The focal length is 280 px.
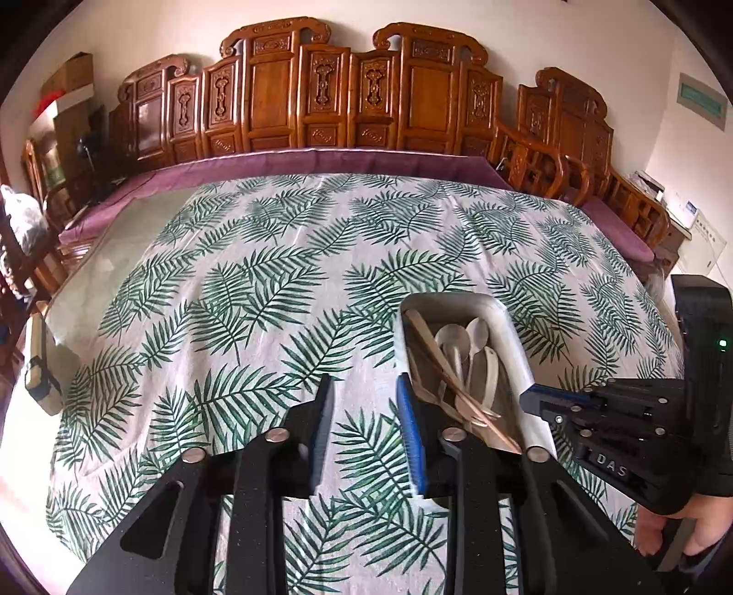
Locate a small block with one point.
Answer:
[39, 366]

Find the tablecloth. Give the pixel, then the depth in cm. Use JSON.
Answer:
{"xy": [284, 284], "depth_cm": 36.1}

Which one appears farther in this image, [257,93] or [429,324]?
[257,93]

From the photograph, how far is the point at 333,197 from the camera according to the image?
525 millimetres

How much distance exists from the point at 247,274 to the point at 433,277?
0.264 metres

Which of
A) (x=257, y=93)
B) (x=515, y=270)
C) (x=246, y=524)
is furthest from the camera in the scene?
(x=257, y=93)

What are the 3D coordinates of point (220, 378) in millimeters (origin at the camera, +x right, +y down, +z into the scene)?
(-157, 72, 269)

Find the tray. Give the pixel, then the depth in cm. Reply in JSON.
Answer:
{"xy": [509, 330], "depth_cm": 27.3}

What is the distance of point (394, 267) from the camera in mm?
395

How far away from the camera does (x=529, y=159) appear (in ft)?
2.684

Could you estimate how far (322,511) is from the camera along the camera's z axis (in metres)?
0.194

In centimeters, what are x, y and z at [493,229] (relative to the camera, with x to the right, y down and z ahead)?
(24.7, -16.0, 49.3)

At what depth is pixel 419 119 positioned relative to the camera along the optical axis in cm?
102.3

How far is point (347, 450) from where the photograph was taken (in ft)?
0.766

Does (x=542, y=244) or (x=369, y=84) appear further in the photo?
(x=369, y=84)

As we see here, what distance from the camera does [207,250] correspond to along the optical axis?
40.7 cm

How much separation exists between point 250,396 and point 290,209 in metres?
0.362

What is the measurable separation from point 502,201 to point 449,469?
67.3 centimetres

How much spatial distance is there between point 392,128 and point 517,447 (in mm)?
1252

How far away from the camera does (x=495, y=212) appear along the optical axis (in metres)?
0.542
